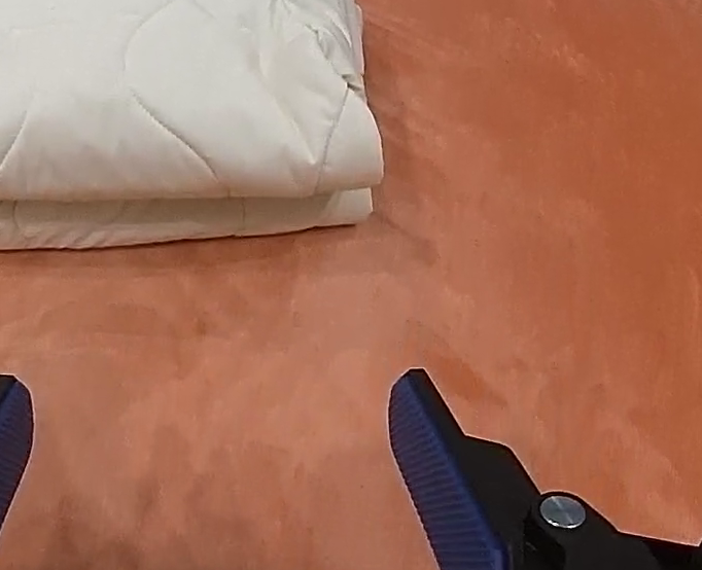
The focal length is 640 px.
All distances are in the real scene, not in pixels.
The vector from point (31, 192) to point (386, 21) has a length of 350 millimetres.
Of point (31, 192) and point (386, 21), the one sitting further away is point (386, 21).
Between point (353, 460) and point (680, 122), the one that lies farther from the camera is point (680, 122).
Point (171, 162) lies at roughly 247 millimetres from the camera.
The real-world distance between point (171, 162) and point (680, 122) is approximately 414 millimetres.
